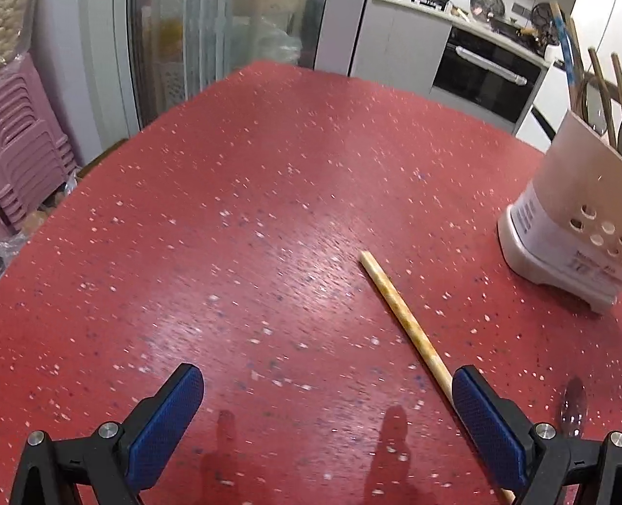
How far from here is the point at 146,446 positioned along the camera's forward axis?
60 millimetres

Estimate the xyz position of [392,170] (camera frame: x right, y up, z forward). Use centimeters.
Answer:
(7.6, 7.9, 27.0)

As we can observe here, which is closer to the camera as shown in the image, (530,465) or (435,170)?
(530,465)

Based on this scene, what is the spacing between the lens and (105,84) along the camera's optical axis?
672 mm

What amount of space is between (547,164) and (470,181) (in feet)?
0.413

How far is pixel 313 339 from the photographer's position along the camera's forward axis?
15.0cm

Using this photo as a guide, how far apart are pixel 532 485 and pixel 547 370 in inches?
6.44

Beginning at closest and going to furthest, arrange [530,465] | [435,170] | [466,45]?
[530,465] → [435,170] → [466,45]

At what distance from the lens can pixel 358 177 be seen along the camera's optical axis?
9.95 inches

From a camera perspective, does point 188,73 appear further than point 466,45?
No

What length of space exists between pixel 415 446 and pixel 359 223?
151 mm

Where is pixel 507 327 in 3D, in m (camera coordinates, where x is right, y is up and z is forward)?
(0.135, -0.049, 0.170)

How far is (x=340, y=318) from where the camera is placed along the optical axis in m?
0.161

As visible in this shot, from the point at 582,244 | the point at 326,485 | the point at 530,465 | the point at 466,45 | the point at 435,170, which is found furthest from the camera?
the point at 466,45

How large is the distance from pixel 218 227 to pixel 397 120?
287mm

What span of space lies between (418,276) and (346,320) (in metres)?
0.063

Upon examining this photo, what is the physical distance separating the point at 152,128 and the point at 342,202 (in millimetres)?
240

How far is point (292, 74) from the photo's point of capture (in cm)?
44.8

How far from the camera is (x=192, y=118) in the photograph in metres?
0.306

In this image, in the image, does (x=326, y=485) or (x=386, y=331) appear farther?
(x=386, y=331)

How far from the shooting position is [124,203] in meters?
0.204

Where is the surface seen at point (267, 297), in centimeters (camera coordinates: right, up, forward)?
(-2.4, -2.5, 16.4)

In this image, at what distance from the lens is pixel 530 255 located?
18.6 centimetres
